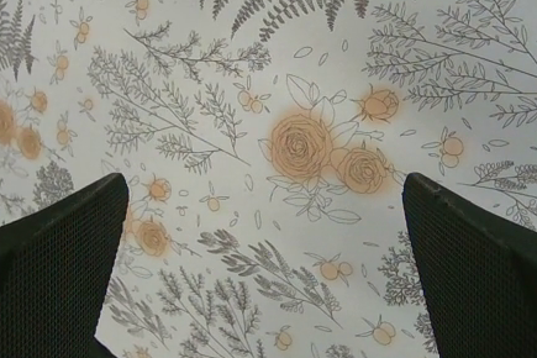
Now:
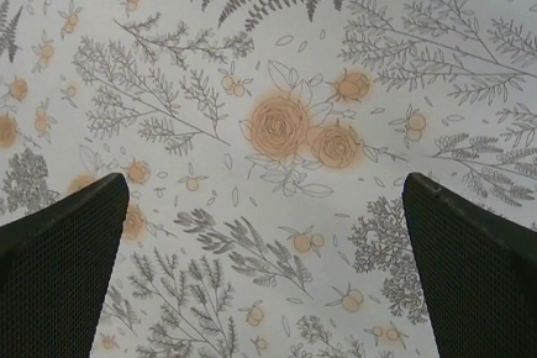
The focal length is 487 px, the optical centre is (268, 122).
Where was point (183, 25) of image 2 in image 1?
[194, 35]
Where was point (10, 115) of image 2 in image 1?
[33, 127]
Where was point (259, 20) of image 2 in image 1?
[275, 29]
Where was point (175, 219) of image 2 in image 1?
[199, 238]
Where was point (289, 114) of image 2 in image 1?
[311, 133]
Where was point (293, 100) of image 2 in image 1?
[314, 119]
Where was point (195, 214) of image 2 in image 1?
[218, 234]
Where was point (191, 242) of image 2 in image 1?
[216, 263]
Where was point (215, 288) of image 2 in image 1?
[242, 310]
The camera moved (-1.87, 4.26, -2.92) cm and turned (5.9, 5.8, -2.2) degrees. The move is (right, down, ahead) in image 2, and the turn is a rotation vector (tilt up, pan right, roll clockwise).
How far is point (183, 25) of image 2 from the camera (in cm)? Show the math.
In image 1: (194, 35)
Lens distortion: small
With the camera's turn undone = (194, 35) rotated by (-5.9, -5.8, 2.2) degrees = (146, 81)
Parallax in y = 81 - 25 = 56 px
Pixels from centre = 81 - 122 = -41 px
Depth = (focal length · move down - pixels from centre · move ahead) / parallax = (487 · 4.26 - (-41) · (-2.92)) / 56 = (2074.62 - 119.72) / 56 = 1954.9 / 56 = 34.9 cm
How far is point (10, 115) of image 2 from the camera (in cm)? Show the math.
In image 1: (33, 127)
Lens distortion: small
With the camera's turn undone = (33, 127) rotated by (-5.9, -5.8, 2.2) degrees = (-34, 169)
Parallax in y = 169 - 115 = 54 px
Pixels from centre = 169 - 122 = 47 px
Depth = (focal length · move down - pixels from centre · move ahead) / parallax = (487 · 4.26 - 47 · (-2.92)) / 54 = (2074.62 - (-137.24)) / 54 = 2211.86 / 54 = 41.0 cm
